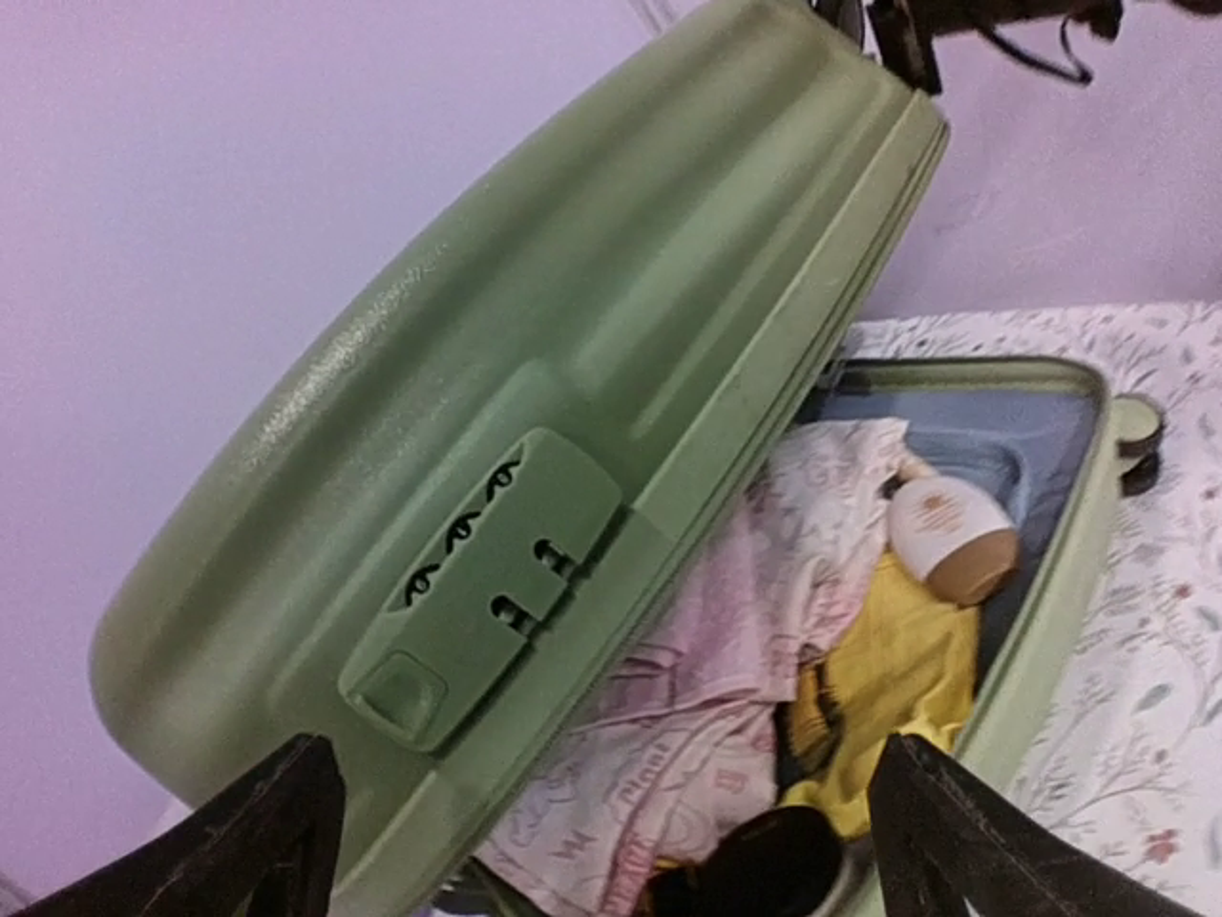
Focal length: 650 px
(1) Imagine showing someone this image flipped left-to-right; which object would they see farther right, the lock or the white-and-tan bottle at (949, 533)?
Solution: The lock.
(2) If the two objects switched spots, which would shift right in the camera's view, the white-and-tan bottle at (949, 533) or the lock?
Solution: The lock.
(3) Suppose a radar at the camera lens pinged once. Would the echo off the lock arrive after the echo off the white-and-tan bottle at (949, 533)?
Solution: No.
